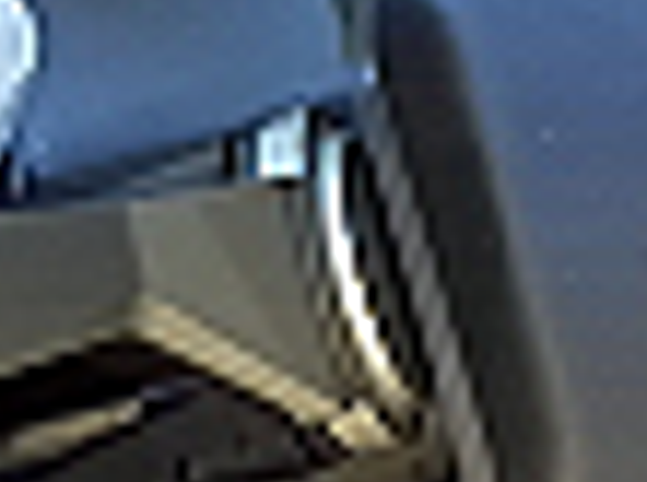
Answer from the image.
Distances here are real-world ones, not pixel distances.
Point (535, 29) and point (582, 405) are 134 mm apart.
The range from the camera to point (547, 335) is 372 mm.
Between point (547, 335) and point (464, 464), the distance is 53 mm.
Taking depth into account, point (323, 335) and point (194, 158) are 79 mm apart.
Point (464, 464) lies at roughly 358 mm from the camera.
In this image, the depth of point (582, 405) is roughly 367 mm.
